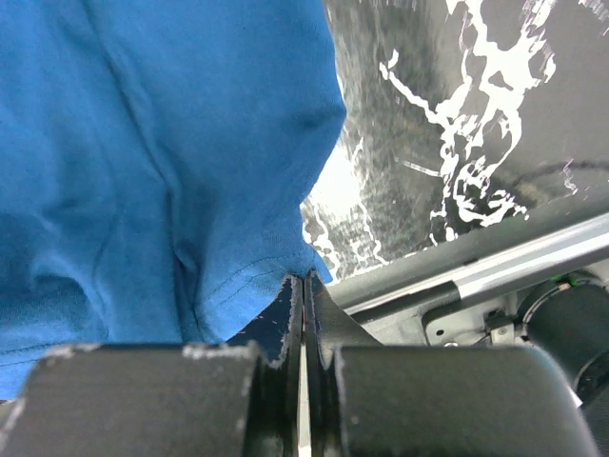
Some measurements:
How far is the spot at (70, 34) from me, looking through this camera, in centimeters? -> roughly 16.6 centimeters
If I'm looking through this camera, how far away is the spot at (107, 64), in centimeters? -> roughly 17.4 centimeters
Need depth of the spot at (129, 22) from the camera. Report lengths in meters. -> roughly 0.164 meters
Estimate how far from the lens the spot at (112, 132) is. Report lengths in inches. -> roughly 7.3 inches
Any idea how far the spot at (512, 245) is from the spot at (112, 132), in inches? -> roughly 10.6 inches
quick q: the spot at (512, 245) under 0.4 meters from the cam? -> yes
